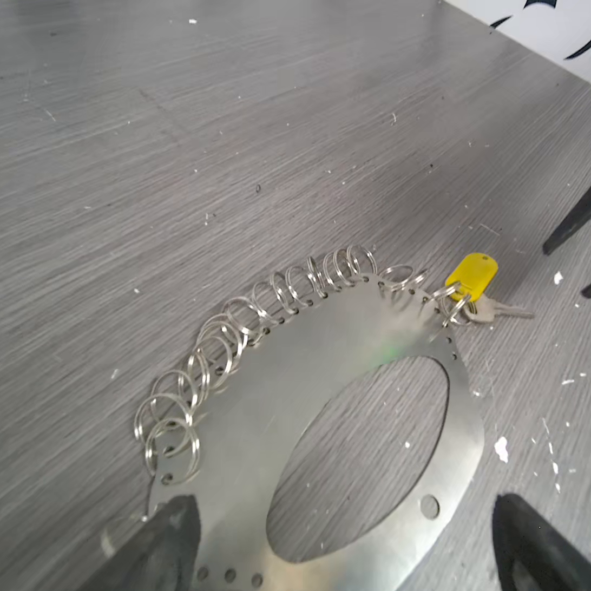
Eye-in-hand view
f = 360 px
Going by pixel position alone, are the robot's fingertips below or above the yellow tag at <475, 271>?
below
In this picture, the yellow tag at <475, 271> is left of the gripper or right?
right
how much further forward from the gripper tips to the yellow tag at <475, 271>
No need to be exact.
16 cm
